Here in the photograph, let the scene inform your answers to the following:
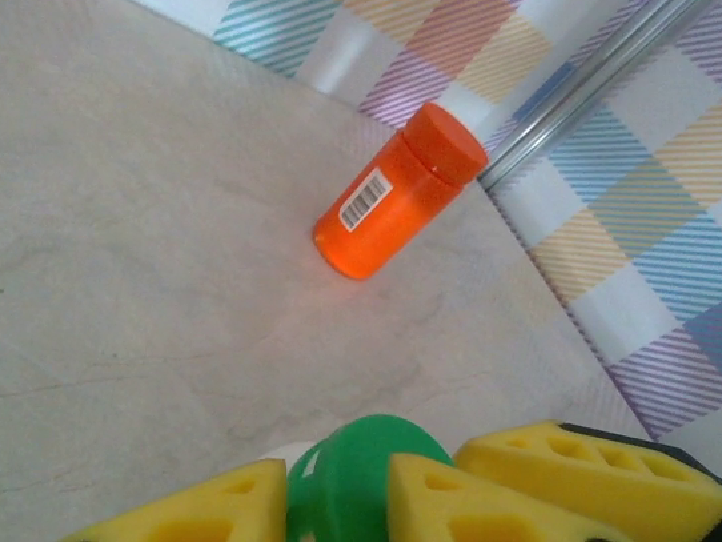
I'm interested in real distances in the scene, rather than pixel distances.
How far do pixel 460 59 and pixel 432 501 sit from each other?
56.7 cm

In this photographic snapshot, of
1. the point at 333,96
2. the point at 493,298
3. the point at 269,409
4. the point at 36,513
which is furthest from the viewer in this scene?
the point at 333,96

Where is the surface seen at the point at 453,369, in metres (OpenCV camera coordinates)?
(0.061, 0.066, 0.351)

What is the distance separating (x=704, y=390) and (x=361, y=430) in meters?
0.582

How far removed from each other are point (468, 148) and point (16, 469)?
25.6cm

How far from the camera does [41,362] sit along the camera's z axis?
173 mm

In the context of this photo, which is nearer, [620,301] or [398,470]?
[398,470]

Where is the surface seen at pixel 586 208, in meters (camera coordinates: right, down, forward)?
(0.279, -0.077, 0.664)

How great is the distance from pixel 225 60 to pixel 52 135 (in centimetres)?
21.2

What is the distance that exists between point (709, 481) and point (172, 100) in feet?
1.098

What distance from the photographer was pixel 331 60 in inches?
19.72

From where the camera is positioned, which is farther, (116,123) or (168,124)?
(168,124)

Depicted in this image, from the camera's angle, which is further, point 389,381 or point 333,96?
point 333,96

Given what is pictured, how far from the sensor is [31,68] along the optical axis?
26.5 centimetres

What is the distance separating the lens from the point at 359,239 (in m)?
0.325

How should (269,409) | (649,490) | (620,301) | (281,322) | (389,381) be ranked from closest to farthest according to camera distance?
(649,490) < (269,409) < (281,322) < (389,381) < (620,301)

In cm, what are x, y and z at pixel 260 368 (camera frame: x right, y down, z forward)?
(-4.7, 4.5, 23.9)

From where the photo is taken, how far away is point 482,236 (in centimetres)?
56.6

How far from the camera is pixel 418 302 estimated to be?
1.245ft

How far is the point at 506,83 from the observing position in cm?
62.5

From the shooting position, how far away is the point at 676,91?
2.020 ft

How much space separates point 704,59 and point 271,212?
0.550 m

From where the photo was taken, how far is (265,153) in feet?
1.217
